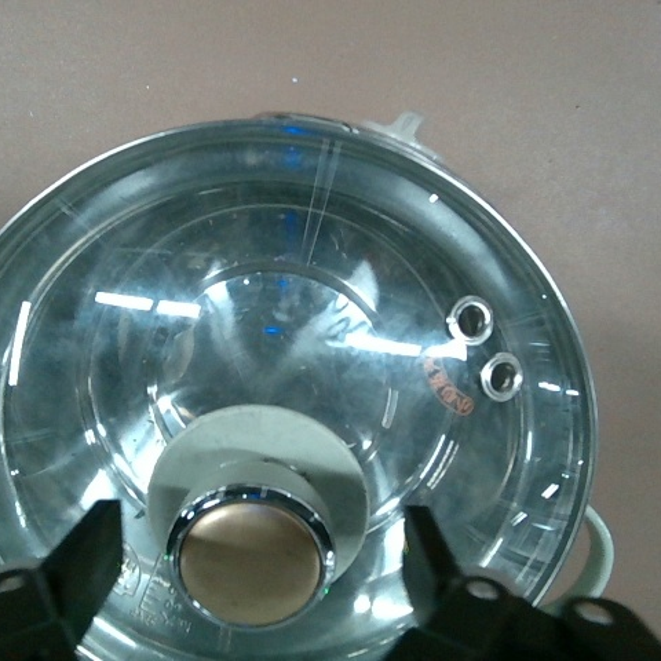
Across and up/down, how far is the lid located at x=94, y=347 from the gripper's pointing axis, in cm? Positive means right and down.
-6.7, -5.4
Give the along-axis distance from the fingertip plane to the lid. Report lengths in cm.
4.3
